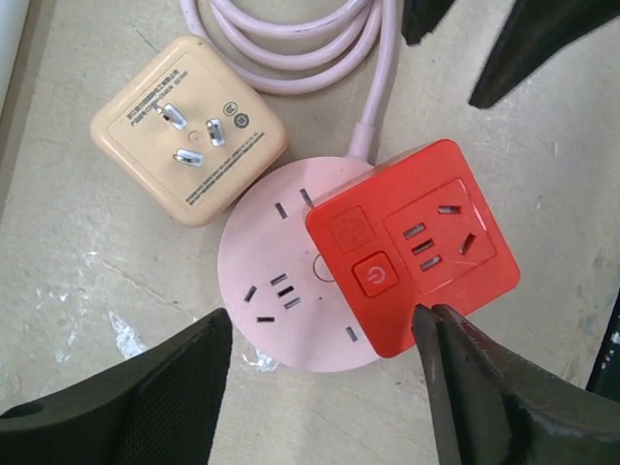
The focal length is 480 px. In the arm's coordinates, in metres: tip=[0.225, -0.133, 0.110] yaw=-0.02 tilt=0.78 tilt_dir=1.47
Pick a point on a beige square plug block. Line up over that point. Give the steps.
Beige square plug block: pixel (188, 129)
Where the gripper would land: (327, 277)
Offset right in the image ≈ -0.052 m
Offset up in the image ≈ 0.061 m
Image right, in the arm's axes = (cos(yaw), sin(yaw)) = (cos(-0.02), sin(-0.02)) = (1.000, -0.020)
Image up, in the arm's axes = (-sin(yaw), cos(yaw)) = (0.020, 1.000)
Move = offset right × image right + offset up × image up = -0.052 × (1.000, -0.020) + 0.061 × (0.020, 1.000) = (-0.051, 0.062) m
Goal = tip + move = (0.225, -0.133) + (-0.051, 0.062) = (0.174, -0.071) m
Distance to move = √((-0.051)² + 0.062²) = 0.080 m
Already lined up (within 0.02 m)? 0.080 ≥ 0.02, so no
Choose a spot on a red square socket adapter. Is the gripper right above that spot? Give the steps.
Red square socket adapter: pixel (403, 230)
Where the gripper would land: (327, 277)
Offset right in the image ≈ 0.024 m
Offset up in the image ≈ 0.025 m
Image right, in the arm's axes = (cos(yaw), sin(yaw)) = (cos(-0.02), sin(-0.02)) = (1.000, -0.020)
Image up, in the arm's axes = (-sin(yaw), cos(yaw)) = (0.020, 1.000)
Move = offset right × image right + offset up × image up = 0.024 × (1.000, -0.020) + 0.025 × (0.020, 1.000) = (0.025, 0.025) m
Goal = tip + move = (0.225, -0.133) + (0.025, 0.025) = (0.250, -0.108) m
Distance to move = √(0.025² + 0.025²) = 0.035 m
Lined up (within 0.02 m)? 0.035 ≥ 0.02, so no
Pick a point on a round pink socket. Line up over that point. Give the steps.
Round pink socket: pixel (287, 308)
Where the gripper would land: (327, 277)
Offset right in the image ≈ -0.019 m
Offset up in the image ≈ -0.014 m
Image right, in the arm's axes = (cos(yaw), sin(yaw)) = (cos(-0.02), sin(-0.02)) = (1.000, -0.020)
Image up, in the arm's axes = (-sin(yaw), cos(yaw)) = (0.020, 1.000)
Move = offset right × image right + offset up × image up = -0.019 × (1.000, -0.020) + (-0.014) × (0.020, 1.000) = (-0.019, -0.014) m
Goal = tip + move = (0.225, -0.133) + (-0.019, -0.014) = (0.206, -0.147) m
Distance to move = √((-0.019)² + (-0.014)²) = 0.024 m
Already lined up (within 0.02 m)? 0.024 ≥ 0.02, so no
